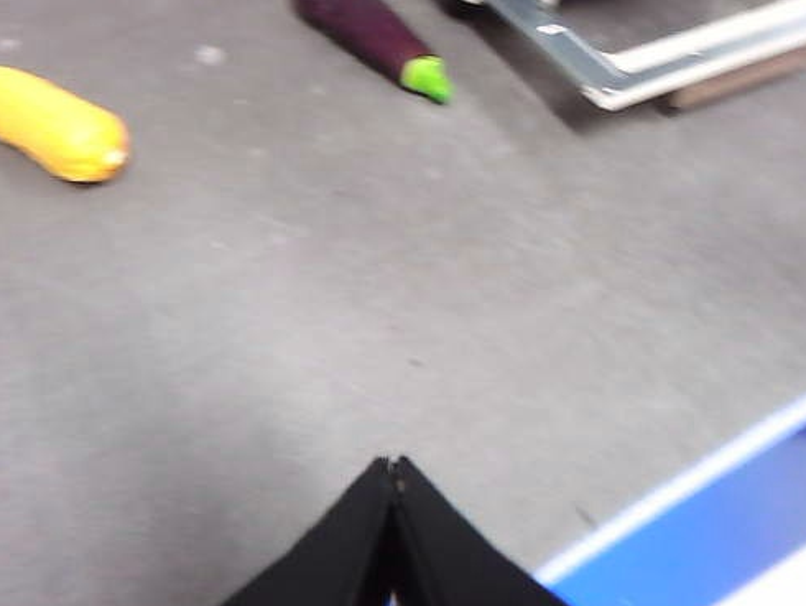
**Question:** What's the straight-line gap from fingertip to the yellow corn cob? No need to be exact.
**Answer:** 16 inches

